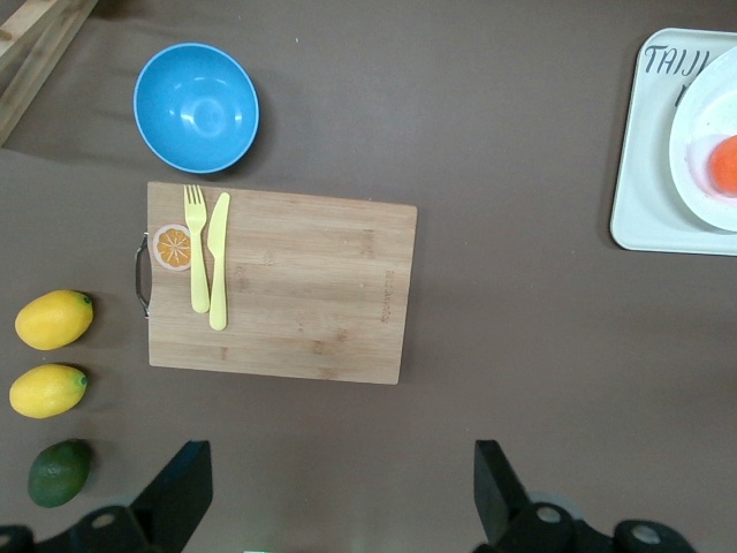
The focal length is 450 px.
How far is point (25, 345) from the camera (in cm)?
58.3
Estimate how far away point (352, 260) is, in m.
0.56
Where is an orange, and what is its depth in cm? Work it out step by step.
Position in the image: (173, 247)
Opposite edges: (171, 225), (171, 269)
Apparent size = 269 - 225 = 44 px
Physical size ≈ 5.4 cm
Depth = focal length × physical size / apparent size = 450 × 5.4 / 44 = 55.2 cm
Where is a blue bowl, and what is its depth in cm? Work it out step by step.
Position in the image: (196, 103)
Opposite edges: (196, 43), (196, 172)
Apparent size = 172 - 43 = 129 px
Physical size ≈ 13.7 cm
Depth = focal length × physical size / apparent size = 450 × 13.7 / 129 = 47.8 cm
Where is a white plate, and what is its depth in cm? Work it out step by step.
Position in the image: (705, 121)
Opposite edges: (703, 72), (703, 219)
Apparent size = 219 - 72 = 147 px
Physical size ≈ 18.1 cm
Depth = focal length × physical size / apparent size = 450 × 18.1 / 147 = 55.4 cm
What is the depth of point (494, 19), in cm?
52.4
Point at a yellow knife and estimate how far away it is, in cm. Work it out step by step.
Position in the image: (219, 221)
Opposite edges: (215, 330), (219, 197)
Apparent size = √((219 - 215)² + (330 - 197)²) = 133 px
Physical size ≈ 16.8 cm
Depth = focal length × physical size / apparent size = 450 × 16.8 / 133 = 56.8 cm
